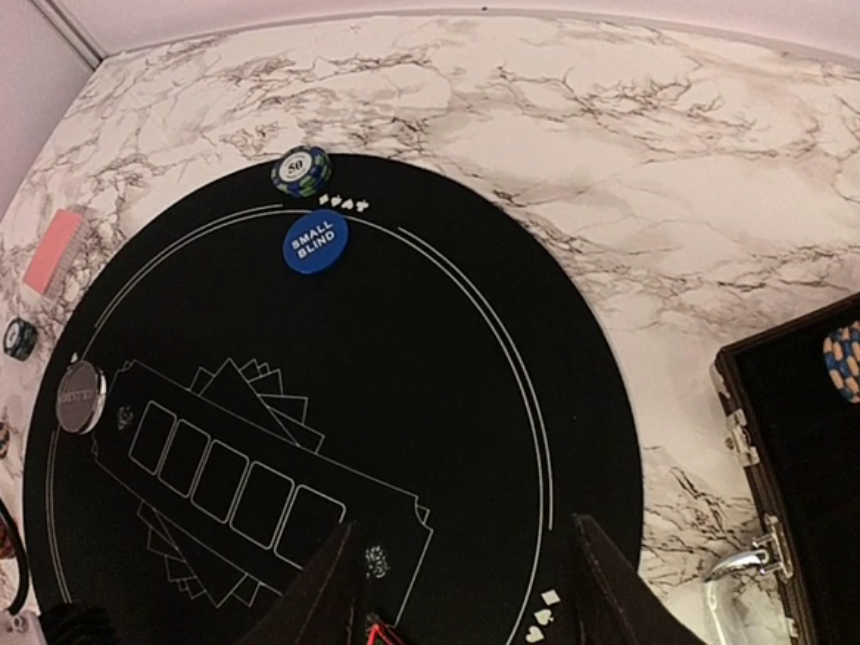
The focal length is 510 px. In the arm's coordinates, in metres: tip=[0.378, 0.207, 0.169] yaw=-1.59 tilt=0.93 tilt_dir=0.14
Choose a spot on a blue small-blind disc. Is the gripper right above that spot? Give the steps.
Blue small-blind disc: pixel (315, 240)
Going straight down, the gripper lands at: (527, 529)
Offset right in the picture ≈ -0.131 m
Offset up in the picture ≈ 0.182 m
Picture right, in the arm's axes = (cos(yaw), sin(yaw)) = (cos(-1.59), sin(-1.59)) = (-0.019, -1.000)
Picture up, in the arm's axes = (-sin(yaw), cos(yaw)) = (1.000, -0.019)
Move = offset right · picture right + offset up · picture up = -0.131 · (-0.019, -1.000) + 0.182 · (1.000, -0.019) = (0.184, 0.128) m
New position = tip + move = (0.378, 0.207) + (0.184, 0.128) = (0.562, 0.335) m
Distance to move = √(0.184² + 0.128²) = 0.224 m
Lined up (within 0.02 m)? 0.224 ≥ 0.02, so no
